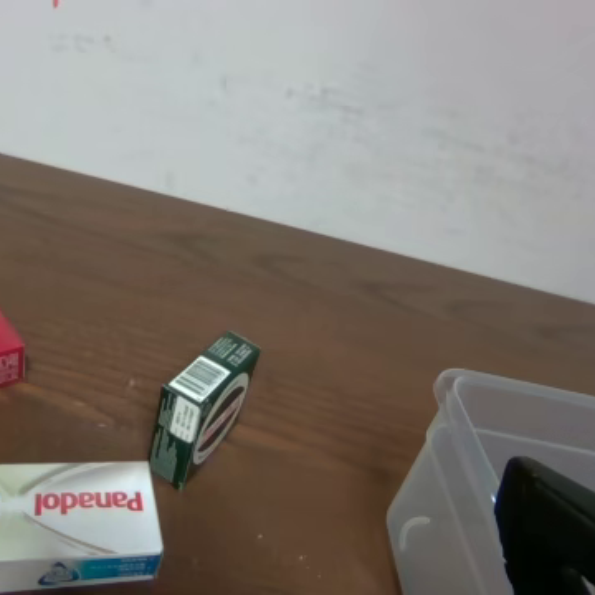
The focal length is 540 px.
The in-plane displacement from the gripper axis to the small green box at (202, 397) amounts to 0.5 in to the left and 3.3 in down.
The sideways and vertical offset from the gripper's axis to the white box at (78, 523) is 2.6 in to the left and 4.5 in down.
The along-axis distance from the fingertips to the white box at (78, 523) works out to 3.7 in.
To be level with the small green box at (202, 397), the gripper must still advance 5.6 in.
